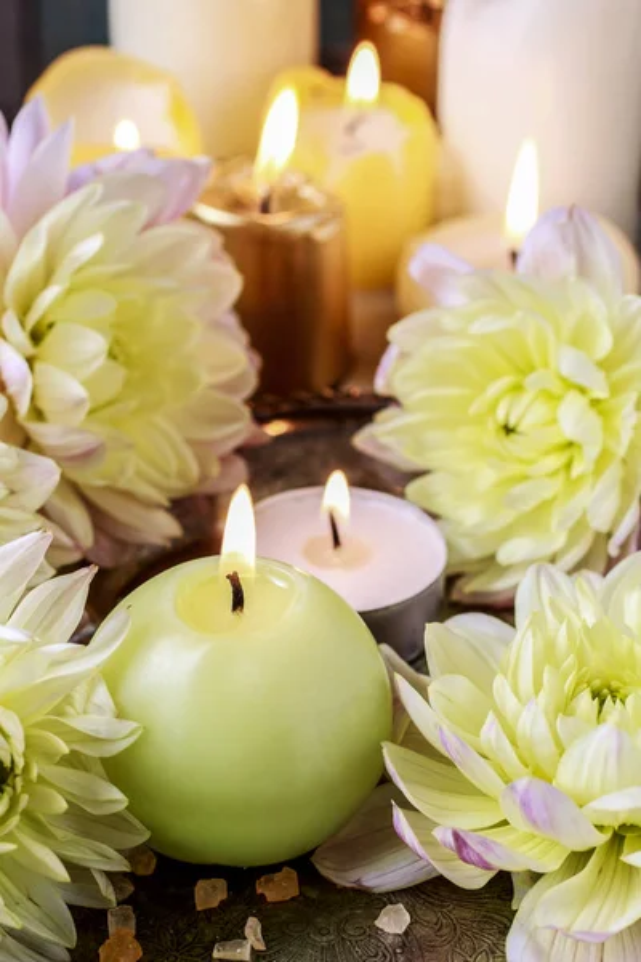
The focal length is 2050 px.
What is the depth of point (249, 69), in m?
0.534
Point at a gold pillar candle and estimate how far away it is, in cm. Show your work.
Location: (286, 274)
Endpoints: (249, 161), (321, 388)
Apparent size = √((321 − 249)² + (388 − 161)²) = 238 px
Actual size ≈ 5.4 cm
Distance = focal length × actual size / apparent size = 2050 × 5.4 / 238 = 46.5 cm
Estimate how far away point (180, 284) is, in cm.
38.3
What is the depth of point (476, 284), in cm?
37.9
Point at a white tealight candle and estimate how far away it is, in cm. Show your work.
Location: (361, 553)
Endpoints: (276, 494), (438, 606)
Apparent size = √((438 − 276)² + (606 − 494)²) = 197 px
Actual size ≈ 3.7 cm
Distance = focal length × actual size / apparent size = 2050 × 3.7 / 197 = 38.5 cm
